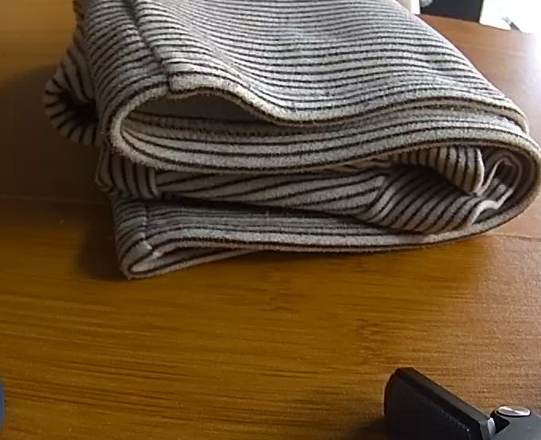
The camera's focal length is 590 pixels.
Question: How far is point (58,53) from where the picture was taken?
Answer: Estimated at 33.7 cm.

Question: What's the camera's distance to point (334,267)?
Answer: Point (334,267) sits about 20.5 cm away.

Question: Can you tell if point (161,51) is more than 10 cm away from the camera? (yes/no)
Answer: yes

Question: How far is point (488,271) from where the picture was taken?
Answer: About 21.1 cm from the camera.

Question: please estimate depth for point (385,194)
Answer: I'd estimate 19.9 cm.

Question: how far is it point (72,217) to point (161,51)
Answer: The distance is about 8.2 cm.

